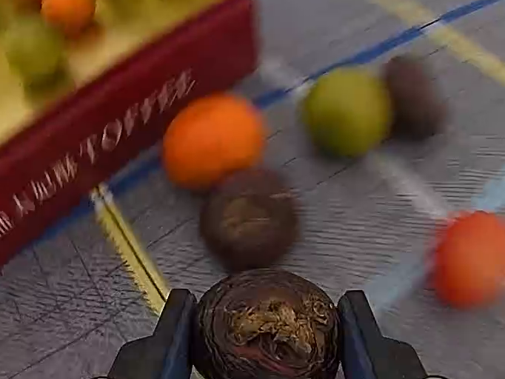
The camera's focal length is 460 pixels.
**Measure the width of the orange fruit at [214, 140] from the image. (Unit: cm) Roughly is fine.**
4cm

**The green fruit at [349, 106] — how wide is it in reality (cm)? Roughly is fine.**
4cm

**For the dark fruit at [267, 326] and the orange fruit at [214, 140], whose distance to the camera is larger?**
The orange fruit

